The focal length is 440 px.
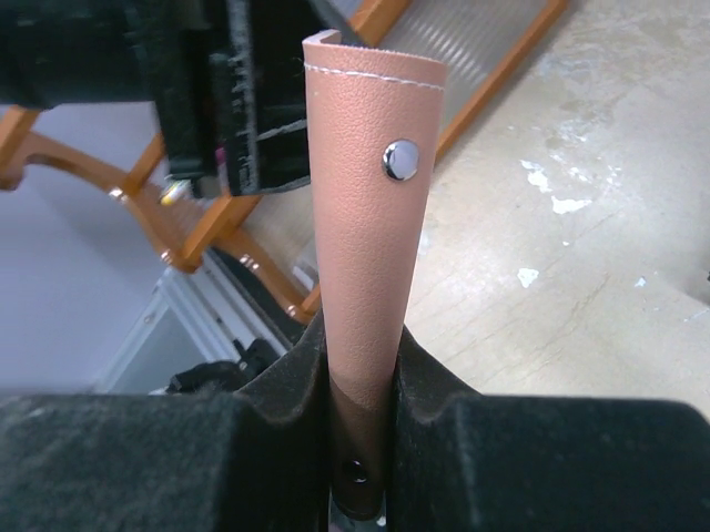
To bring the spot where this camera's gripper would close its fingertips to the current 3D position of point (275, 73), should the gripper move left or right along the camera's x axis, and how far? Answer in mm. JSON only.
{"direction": "left", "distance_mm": 25}

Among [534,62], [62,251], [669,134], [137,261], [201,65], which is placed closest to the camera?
[201,65]

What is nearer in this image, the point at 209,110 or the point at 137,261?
the point at 209,110

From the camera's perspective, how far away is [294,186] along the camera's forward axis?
0.157m

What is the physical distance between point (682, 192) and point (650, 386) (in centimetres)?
15.4

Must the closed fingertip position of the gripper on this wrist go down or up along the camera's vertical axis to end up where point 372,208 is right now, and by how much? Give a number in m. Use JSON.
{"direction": "up", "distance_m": 0.026}

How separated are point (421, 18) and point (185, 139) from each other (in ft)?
1.520

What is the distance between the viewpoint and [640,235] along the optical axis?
13.68 inches

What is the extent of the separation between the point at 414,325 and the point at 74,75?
0.350 metres

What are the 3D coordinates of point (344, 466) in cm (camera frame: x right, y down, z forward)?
(-0.4, 4.5, 10.0)

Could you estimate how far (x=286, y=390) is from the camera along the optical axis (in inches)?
3.17

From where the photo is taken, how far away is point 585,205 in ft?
1.222

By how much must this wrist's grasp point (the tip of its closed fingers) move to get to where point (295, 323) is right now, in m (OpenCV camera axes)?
(-0.075, 0.042, 0.346)

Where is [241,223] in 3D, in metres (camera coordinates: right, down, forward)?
(-0.153, -0.061, 0.550)

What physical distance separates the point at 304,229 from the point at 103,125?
0.232m

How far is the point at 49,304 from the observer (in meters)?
0.521

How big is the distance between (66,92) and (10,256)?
0.448 metres

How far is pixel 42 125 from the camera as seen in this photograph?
410mm

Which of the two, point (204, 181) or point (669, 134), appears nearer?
point (204, 181)

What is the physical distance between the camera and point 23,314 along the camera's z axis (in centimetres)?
50.5

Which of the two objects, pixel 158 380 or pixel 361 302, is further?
pixel 158 380

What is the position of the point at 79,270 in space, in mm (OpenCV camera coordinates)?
(-342, -1, 521)

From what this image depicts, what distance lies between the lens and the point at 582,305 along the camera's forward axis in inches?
14.05

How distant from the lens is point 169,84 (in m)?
0.116

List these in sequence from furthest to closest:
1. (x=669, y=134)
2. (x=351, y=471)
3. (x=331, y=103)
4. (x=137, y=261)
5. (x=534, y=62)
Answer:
1. (x=137, y=261)
2. (x=534, y=62)
3. (x=669, y=134)
4. (x=351, y=471)
5. (x=331, y=103)

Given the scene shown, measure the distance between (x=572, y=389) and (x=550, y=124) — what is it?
0.781 feet

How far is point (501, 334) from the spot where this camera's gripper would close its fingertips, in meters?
0.267
